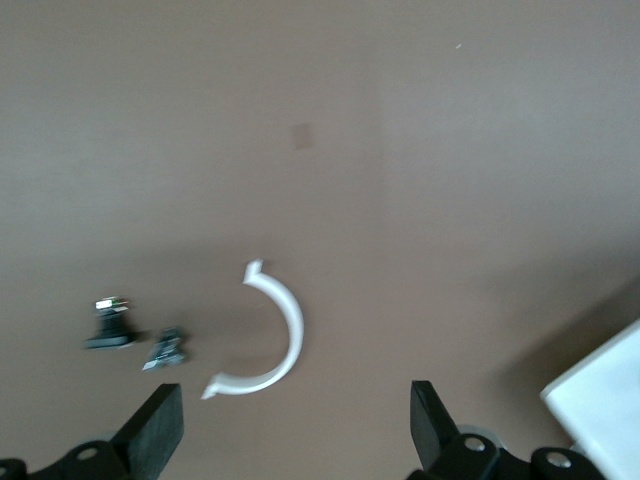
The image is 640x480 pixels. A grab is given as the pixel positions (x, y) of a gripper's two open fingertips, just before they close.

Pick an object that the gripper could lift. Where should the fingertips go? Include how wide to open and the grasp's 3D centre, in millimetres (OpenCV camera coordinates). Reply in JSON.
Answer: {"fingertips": [[83, 347], [134, 320]], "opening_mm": 82, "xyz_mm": [-287, 120, 514]}

